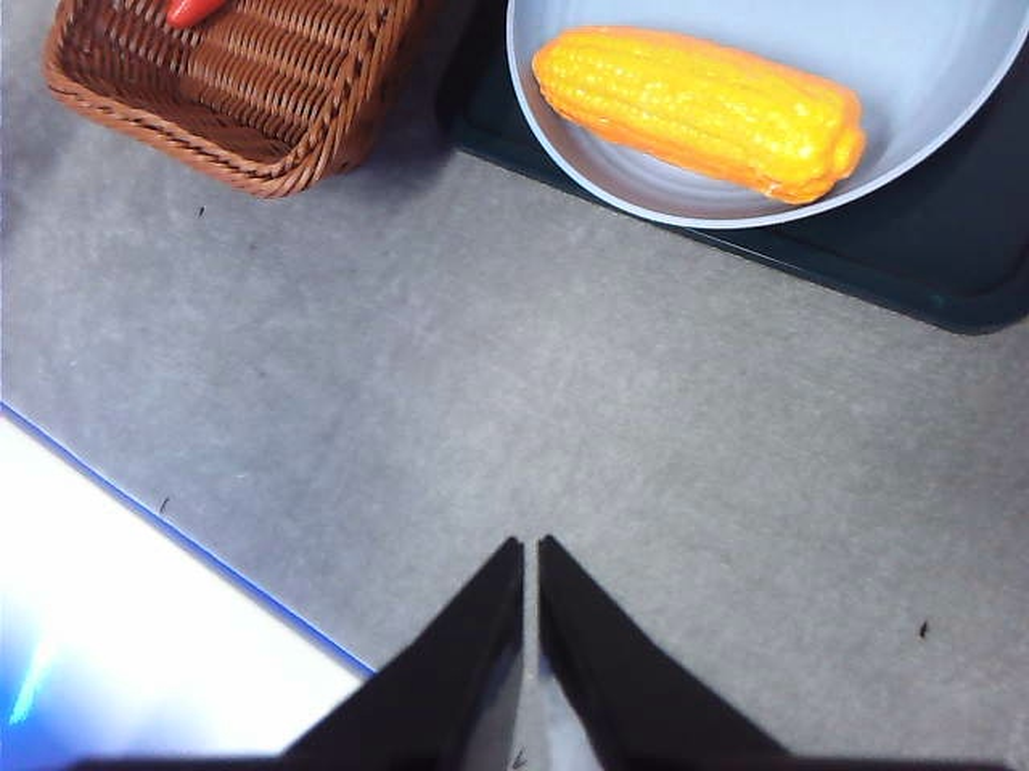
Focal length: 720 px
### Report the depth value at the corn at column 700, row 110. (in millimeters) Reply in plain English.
The corn at column 700, row 110 sits 263mm from the camera.

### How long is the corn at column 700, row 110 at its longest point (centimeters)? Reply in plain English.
A ruler laid along the corn at column 700, row 110 would read about 13.4cm.

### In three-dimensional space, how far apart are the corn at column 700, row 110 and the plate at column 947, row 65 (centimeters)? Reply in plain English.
The 3D distance between the corn at column 700, row 110 and the plate at column 947, row 65 comes to 9.5cm.

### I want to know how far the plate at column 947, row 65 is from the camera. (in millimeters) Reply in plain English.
The plate at column 947, row 65 is at a depth of 269mm.

